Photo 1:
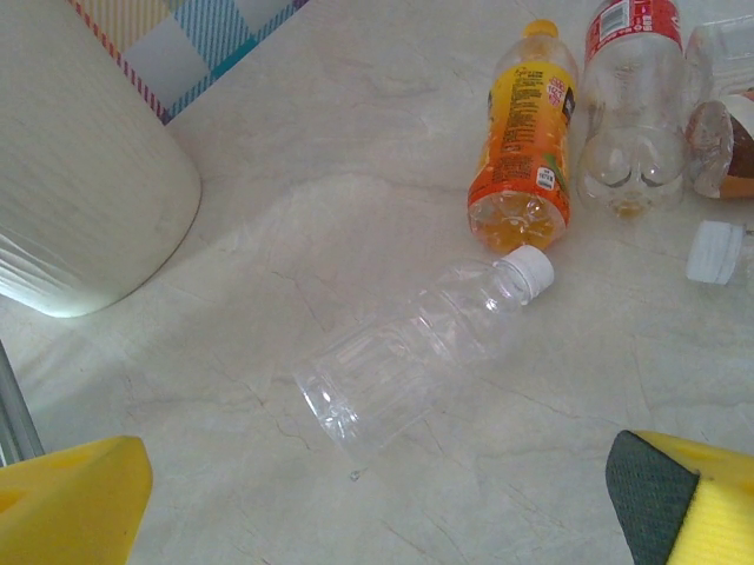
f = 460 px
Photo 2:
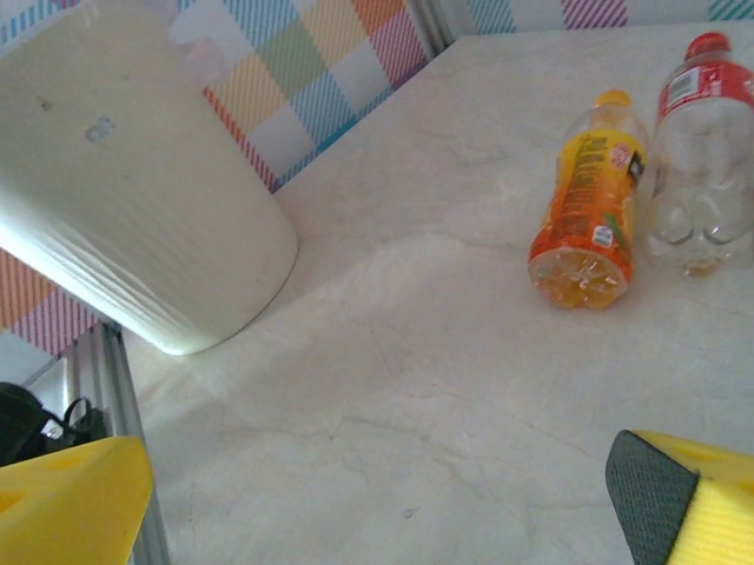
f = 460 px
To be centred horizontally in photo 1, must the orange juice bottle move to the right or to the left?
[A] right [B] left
[B]
